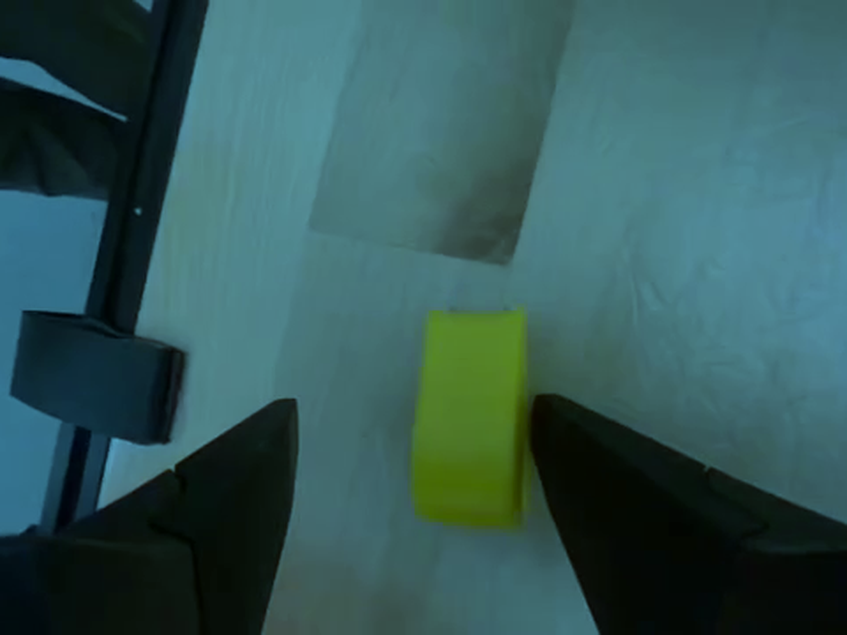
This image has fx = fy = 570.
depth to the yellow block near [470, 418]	10 cm.
